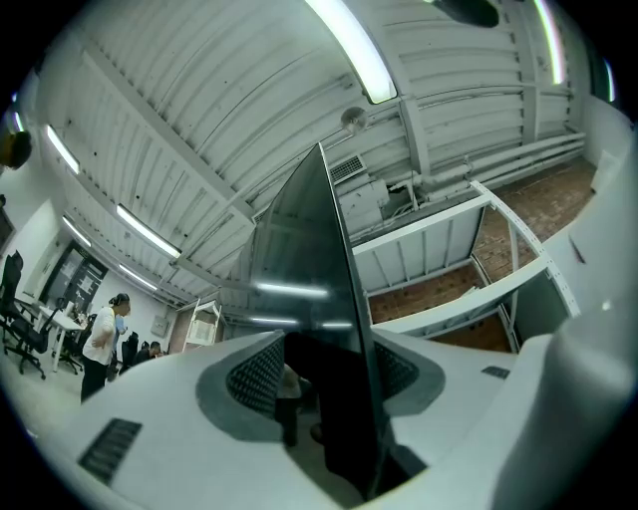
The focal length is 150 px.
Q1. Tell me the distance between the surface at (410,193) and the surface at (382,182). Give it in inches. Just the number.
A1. 11

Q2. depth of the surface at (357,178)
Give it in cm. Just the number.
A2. 121

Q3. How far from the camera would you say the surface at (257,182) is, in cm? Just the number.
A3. 147

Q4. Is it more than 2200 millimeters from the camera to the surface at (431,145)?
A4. no

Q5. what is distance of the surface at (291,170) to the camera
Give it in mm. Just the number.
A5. 1395

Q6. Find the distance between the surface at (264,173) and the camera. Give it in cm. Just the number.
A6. 116

